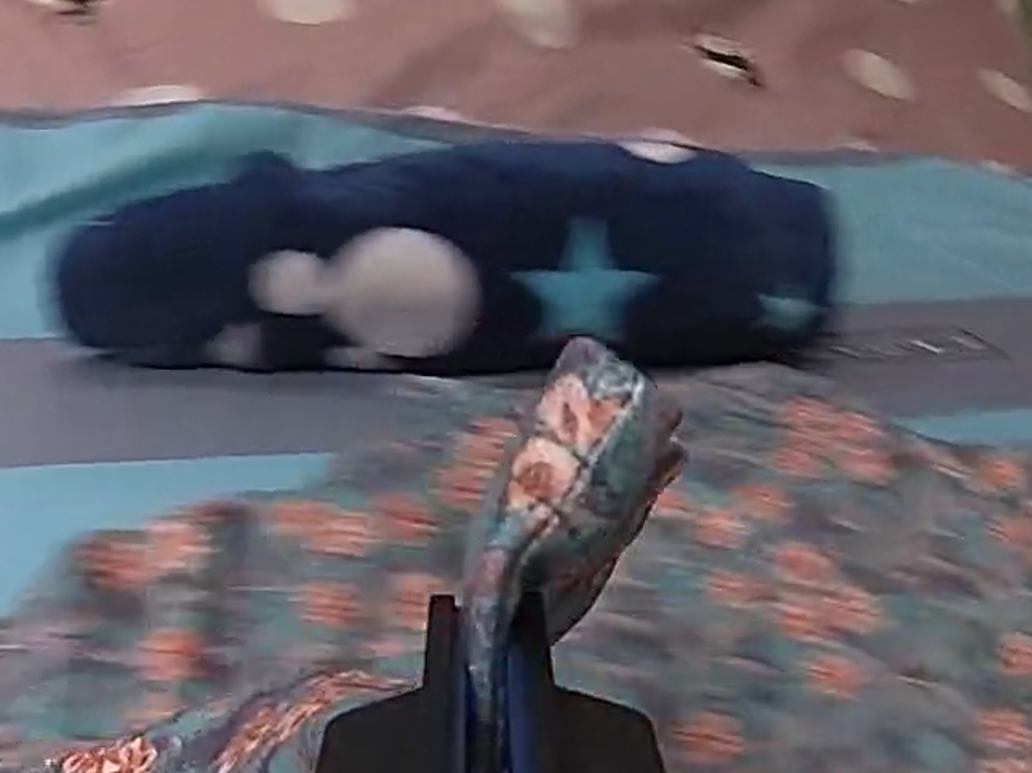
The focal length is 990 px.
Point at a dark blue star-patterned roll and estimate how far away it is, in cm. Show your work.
Pixel: (472, 256)
Opposite edges: (439, 149), (448, 371)
Size in pixels = √((448 − 439)² + (371 − 149)²) = 222 px
Actual size ≈ 9.6 cm
Distance from the camera = focal length × actual size ÷ size in pixels = 990 × 9.6 ÷ 222 = 42.8 cm
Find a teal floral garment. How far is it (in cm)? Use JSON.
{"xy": [882, 639], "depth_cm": 29.9}
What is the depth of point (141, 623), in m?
0.263
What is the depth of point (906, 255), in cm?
68.2
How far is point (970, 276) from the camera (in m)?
0.645
